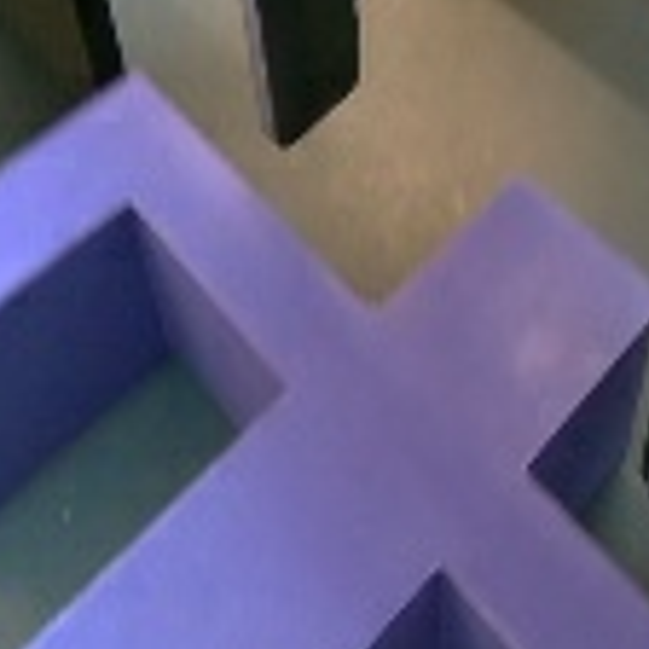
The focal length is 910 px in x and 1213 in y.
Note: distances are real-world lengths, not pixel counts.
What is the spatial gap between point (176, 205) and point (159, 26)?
0.282ft

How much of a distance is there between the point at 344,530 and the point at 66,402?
0.220 ft

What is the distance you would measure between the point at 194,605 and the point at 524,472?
4.6 cm

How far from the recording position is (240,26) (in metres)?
0.23

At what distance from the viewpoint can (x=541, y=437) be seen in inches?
4.87

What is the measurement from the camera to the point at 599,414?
5.29 inches

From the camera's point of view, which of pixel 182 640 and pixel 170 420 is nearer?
pixel 182 640

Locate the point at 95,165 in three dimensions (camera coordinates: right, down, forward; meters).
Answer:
(-0.038, -0.020, 0.160)

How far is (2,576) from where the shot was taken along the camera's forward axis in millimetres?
157

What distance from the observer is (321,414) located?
129 millimetres

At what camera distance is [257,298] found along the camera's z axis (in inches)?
5.58

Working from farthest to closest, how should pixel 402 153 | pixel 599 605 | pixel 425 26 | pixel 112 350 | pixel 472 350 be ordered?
pixel 425 26
pixel 402 153
pixel 112 350
pixel 472 350
pixel 599 605

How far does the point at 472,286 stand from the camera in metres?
0.14

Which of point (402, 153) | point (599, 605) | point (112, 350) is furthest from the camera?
point (402, 153)

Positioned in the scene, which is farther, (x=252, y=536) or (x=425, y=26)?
(x=425, y=26)

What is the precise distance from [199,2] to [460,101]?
0.07 meters

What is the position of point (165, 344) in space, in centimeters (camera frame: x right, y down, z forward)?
(-3.0, 0.3, 17.6)

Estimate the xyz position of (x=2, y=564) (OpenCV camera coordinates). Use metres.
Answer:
(-0.054, 0.031, 0.158)

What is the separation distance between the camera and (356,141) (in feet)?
0.66

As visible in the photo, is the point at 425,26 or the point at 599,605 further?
the point at 425,26

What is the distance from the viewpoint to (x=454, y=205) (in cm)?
19.0

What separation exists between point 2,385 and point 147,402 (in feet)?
0.09

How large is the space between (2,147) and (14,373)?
0.196 feet
